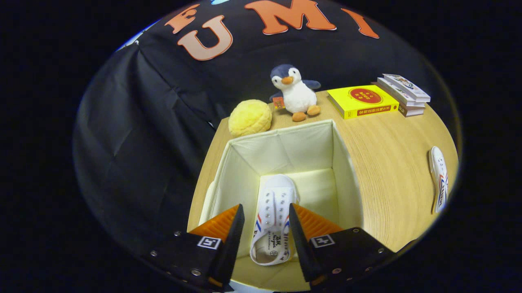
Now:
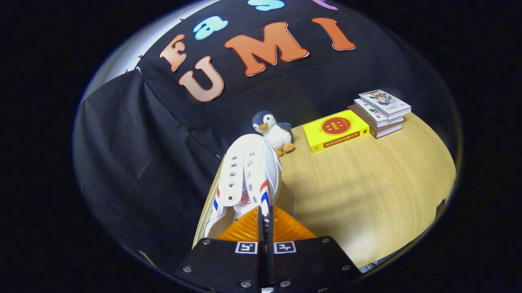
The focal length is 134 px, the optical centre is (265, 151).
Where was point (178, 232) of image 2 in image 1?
[164, 220]
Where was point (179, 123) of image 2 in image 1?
[169, 86]
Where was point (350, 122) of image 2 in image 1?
[380, 96]
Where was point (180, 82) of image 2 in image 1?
[179, 42]
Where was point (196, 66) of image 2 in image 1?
[204, 25]
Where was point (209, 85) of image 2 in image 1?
[213, 42]
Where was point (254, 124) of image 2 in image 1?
[275, 77]
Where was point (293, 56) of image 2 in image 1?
[320, 27]
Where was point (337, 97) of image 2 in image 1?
[358, 72]
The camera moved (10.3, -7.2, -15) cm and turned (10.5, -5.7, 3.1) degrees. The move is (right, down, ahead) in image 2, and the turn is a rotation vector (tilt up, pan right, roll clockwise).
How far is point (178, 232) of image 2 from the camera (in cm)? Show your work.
Same point in image 1: (164, 220)
Lens distortion: too large to triangulate
Depth ≈ 62.3 cm
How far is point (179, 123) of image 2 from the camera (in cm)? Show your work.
Same point in image 1: (169, 86)
Lens distortion: too large to triangulate
Depth ≈ 88.9 cm
